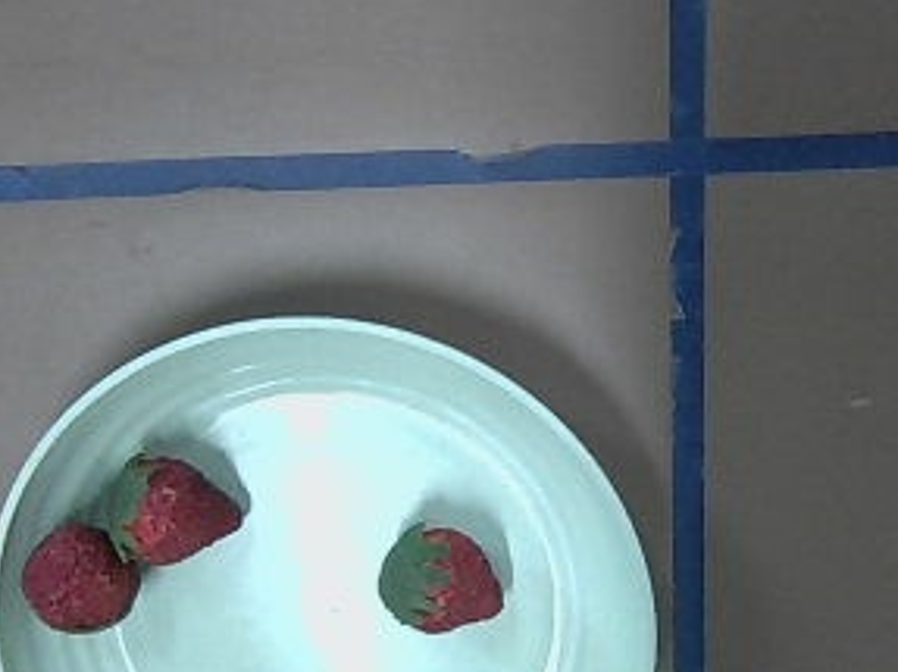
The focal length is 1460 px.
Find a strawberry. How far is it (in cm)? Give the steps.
Location: (436, 579)
Opposite edges: (380, 595), (487, 560)
Span in the image = √((487 − 380)² + (595 − 560)²) = 113 px
Actual span ≈ 3.2 cm
Depth = focal length × actual span ÷ span in the image = 1460 × 3.2 ÷ 113 = 41.3 cm
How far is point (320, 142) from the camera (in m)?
0.407
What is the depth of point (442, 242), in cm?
41.6
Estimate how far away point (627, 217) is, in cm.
41.3
